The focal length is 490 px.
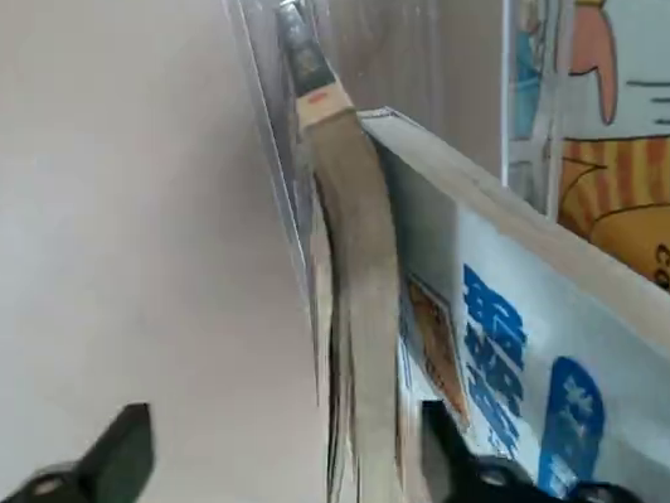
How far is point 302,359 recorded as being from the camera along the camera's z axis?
43.5 centimetres

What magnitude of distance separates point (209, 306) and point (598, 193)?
335mm

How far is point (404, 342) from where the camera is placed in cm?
23.4

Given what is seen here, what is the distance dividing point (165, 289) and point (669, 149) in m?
0.361

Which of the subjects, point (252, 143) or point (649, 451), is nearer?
point (649, 451)

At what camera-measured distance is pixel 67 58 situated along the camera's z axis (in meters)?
0.288

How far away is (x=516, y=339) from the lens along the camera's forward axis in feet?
0.425

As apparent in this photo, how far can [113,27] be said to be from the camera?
0.279m

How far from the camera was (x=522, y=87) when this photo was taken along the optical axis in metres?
0.132

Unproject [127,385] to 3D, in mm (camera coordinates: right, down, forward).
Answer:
(-193, 124, 450)

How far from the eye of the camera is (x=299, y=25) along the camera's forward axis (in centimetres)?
27.5

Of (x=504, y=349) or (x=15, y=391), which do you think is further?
(x=15, y=391)

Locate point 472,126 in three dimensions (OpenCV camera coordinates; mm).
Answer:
(88, -80, 311)

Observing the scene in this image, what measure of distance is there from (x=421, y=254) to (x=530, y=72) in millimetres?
70

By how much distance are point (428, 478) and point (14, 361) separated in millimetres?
436

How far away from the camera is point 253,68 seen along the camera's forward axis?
29.4 cm

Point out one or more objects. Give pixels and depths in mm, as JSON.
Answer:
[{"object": "book", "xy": [354, 348], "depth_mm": 154}, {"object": "long three-layer storage rack", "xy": [277, 96], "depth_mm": 304}]

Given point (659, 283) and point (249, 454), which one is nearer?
point (659, 283)
